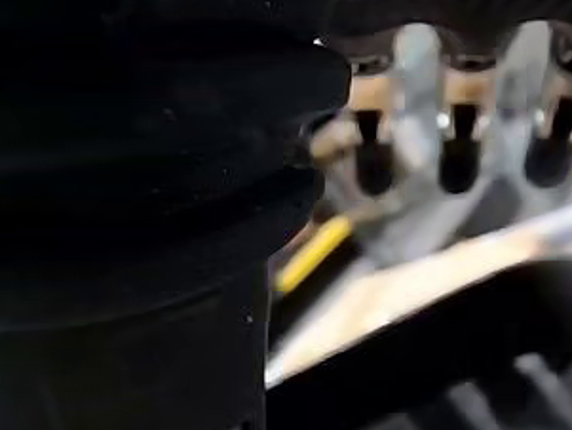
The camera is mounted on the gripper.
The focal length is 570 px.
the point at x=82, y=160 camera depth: 2.2 inches
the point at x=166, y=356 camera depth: 2.8 inches
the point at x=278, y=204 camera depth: 2.7 inches
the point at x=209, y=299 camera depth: 2.8 inches
